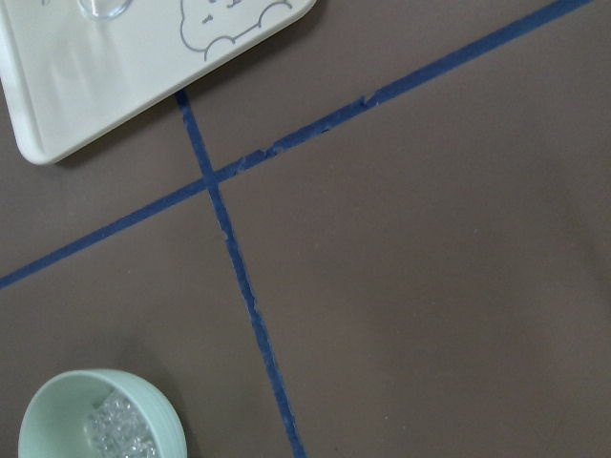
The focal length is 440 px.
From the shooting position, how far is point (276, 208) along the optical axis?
32.1 centimetres

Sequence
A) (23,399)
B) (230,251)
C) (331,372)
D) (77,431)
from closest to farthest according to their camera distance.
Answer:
(331,372) → (230,251) → (77,431) → (23,399)

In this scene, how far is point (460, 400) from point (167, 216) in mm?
251

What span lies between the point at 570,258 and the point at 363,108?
15.8 cm

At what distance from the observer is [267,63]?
325mm

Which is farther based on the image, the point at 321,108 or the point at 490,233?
the point at 321,108

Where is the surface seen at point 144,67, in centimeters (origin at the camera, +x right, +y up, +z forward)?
(-13.3, 13.2, 36.2)

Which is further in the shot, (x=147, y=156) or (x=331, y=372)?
(x=147, y=156)

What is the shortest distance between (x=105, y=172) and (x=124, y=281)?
9.5cm

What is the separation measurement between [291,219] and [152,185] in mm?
126

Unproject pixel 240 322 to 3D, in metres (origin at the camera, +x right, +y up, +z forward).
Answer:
(-0.050, -0.071, 0.329)

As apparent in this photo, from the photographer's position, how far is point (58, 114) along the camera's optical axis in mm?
395

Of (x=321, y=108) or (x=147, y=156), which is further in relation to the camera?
(x=147, y=156)

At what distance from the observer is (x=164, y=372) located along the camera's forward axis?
1.154 ft

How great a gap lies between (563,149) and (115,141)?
334 millimetres

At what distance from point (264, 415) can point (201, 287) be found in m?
0.10

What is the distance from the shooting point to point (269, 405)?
319 millimetres

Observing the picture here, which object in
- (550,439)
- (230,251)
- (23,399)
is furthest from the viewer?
(23,399)

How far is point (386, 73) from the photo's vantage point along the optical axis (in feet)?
0.97

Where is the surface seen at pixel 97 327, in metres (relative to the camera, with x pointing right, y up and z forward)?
(-0.178, -0.086, 0.377)

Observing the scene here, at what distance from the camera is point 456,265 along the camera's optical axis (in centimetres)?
27.7

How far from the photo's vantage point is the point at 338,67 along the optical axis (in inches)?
12.07

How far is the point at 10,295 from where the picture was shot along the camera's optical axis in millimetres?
415
